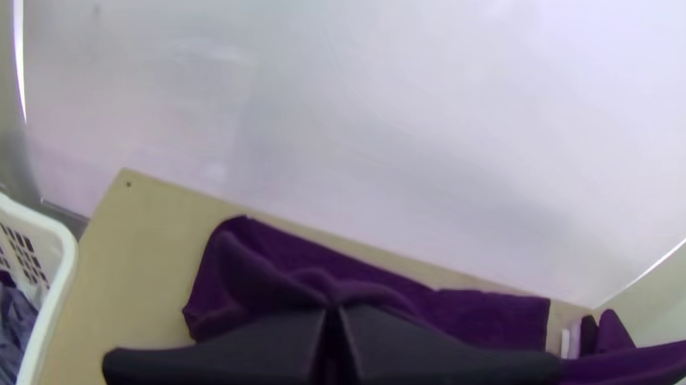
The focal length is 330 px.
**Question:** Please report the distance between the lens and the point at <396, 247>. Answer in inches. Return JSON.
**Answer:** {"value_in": 27.6}

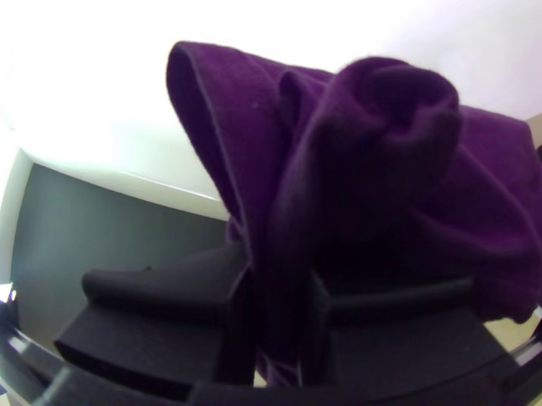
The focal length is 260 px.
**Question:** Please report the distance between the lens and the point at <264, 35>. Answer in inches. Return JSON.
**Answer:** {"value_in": 13.5}

